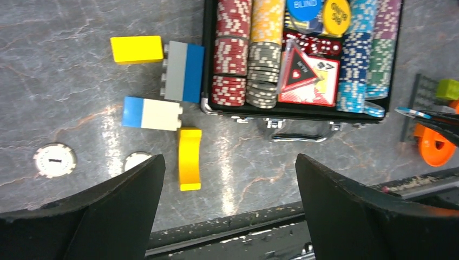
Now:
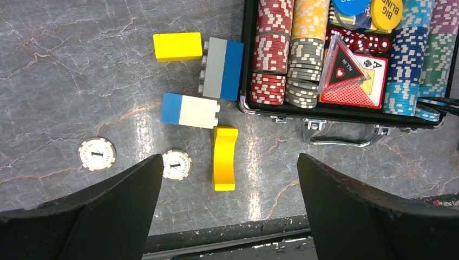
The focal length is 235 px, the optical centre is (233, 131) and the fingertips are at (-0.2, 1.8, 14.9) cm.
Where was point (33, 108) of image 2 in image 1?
out of view
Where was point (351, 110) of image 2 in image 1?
[308, 108]
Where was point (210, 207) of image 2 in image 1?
[177, 206]
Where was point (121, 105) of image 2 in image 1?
[80, 109]
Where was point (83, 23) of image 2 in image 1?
[32, 23]
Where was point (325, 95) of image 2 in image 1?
[283, 95]
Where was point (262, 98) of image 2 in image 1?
[223, 100]
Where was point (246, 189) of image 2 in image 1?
[212, 187]
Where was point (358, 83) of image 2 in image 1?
[313, 83]
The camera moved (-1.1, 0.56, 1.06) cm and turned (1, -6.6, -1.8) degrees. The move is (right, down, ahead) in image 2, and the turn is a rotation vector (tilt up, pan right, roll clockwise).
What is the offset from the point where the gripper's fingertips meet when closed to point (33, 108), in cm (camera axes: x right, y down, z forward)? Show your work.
Same point in image 1: out of view, so can't triangulate
Depth by eye: about 25.0 cm
Right of the camera: about -21.6 cm
Down from the camera: about -2.5 cm
From the fingertips = (right, down, depth) - fingertips = (-21.6, -2.5, 25.0) - (-0.2, 1.8, 14.9) = (-21.4, -4.3, 10.1) cm
If I closed now, would that point be between the fingertips? no
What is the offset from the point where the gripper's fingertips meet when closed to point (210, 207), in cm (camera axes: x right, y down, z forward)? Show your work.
Same point in image 1: (177, 206)
Lens distortion: small
Corrected for the turn = (177, 206) rotated by (-1, 6.6, 1.8) degrees = (202, 208)
Shift in x = 202 - 210 = -8 px, too small to triangulate
Depth by eye: about 30.5 cm
Right of the camera = (x - centre x) * depth / focal length = (210 - 233) * 30.5 / 235 = -3.0 cm
Down from the camera = (y - centre y) * depth / focal length = (207 - 131) * 30.5 / 235 = 9.9 cm
From the fingertips = (right, down, depth) - fingertips = (-3.0, 9.9, 30.5) - (-0.2, 1.8, 14.9) = (-2.8, 8.1, 15.6) cm
If I closed now, would that point be between the fingertips? no
